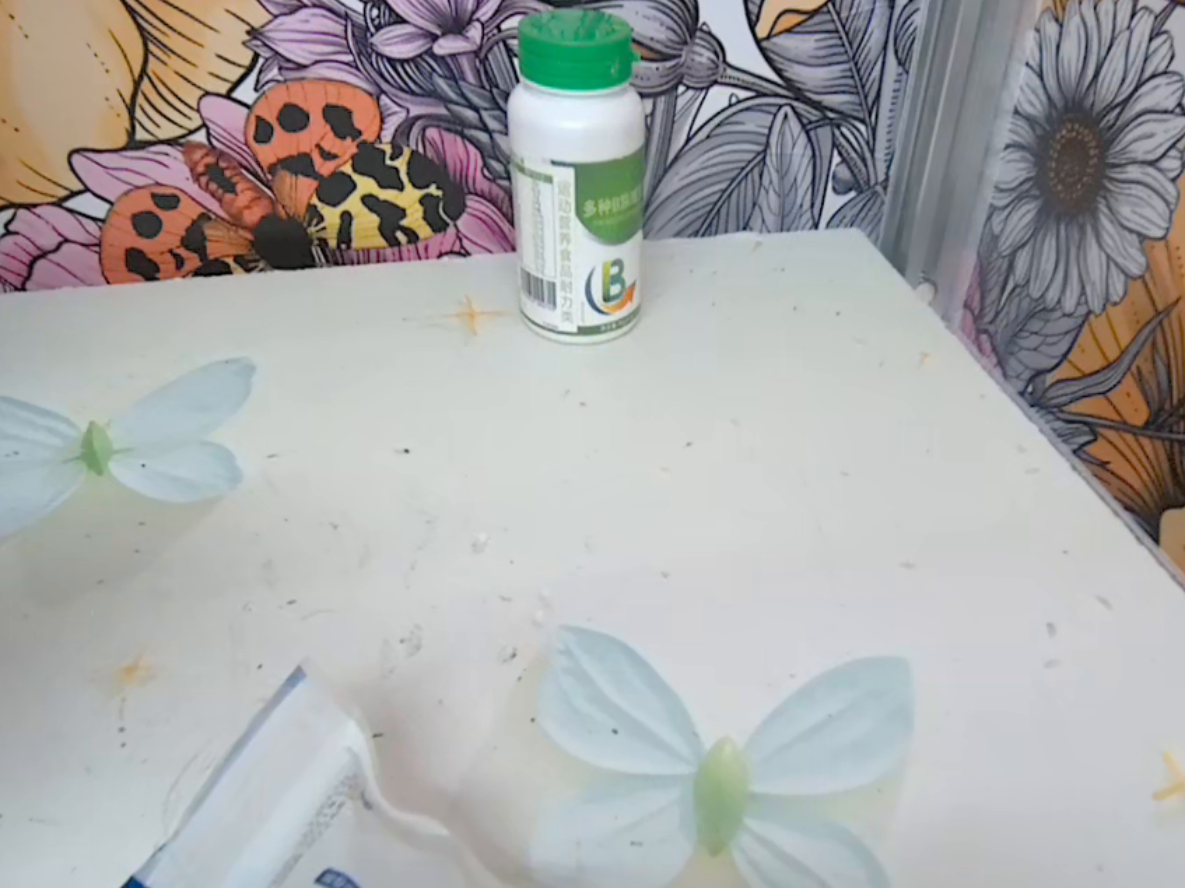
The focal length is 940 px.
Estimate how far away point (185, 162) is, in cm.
39.3
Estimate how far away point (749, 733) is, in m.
0.244
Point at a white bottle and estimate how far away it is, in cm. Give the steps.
Position in the image: (571, 98)
Edge pixels: (512, 175), (644, 175)
Span in pixels = 644 - 512 = 132 px
True span: about 4.8 cm
Depth = focal length * true span / span in pixels = 940 * 4.8 / 132 = 34.2 cm
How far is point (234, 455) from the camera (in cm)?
31.4
